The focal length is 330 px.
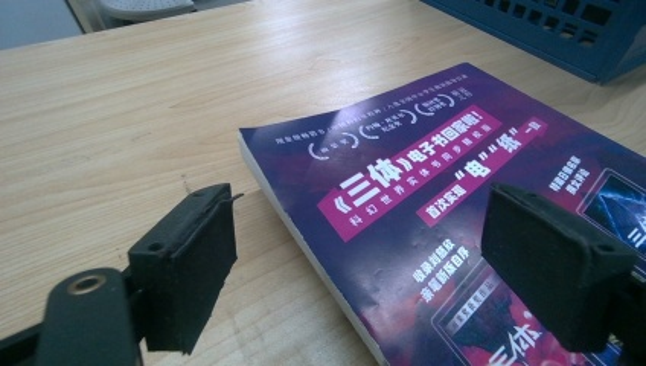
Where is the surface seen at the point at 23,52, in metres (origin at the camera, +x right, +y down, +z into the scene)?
(-0.294, -0.128, 0.323)

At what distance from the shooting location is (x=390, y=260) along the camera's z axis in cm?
13.6

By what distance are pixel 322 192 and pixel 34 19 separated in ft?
4.524

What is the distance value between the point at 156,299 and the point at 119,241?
5.58 inches

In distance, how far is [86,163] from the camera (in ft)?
0.726

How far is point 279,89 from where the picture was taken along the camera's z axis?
281mm

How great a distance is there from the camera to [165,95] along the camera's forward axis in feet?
0.901

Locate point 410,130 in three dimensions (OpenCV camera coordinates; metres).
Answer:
(0.051, -0.031, 0.193)

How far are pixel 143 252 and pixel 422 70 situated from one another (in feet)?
0.963

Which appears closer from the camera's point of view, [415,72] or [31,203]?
[31,203]

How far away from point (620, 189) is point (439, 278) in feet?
0.368

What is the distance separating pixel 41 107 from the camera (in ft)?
0.864

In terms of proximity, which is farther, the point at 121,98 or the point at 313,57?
the point at 313,57

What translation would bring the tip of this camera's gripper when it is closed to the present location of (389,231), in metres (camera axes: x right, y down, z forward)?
(0.019, 0.013, 0.032)

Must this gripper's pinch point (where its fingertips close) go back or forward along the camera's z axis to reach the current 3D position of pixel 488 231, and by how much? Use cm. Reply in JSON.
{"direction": "back", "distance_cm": 2.2}

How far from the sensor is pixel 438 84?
0.226 m

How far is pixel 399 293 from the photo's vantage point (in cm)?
12.6

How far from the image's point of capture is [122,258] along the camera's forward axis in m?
0.174

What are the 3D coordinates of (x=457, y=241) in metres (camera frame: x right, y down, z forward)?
(0.058, 0.025, 0.143)

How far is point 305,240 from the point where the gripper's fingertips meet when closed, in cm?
3.6

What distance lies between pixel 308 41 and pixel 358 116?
0.177 meters

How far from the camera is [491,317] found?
0.399 feet

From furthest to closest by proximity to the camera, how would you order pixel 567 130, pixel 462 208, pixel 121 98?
pixel 121 98, pixel 567 130, pixel 462 208

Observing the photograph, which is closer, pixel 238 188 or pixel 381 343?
pixel 381 343

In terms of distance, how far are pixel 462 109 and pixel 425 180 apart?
0.071 meters

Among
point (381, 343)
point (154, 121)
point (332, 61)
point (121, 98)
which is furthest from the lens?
point (332, 61)

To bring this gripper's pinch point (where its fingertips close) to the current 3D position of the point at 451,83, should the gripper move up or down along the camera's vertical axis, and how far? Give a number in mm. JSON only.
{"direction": "up", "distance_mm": 77}
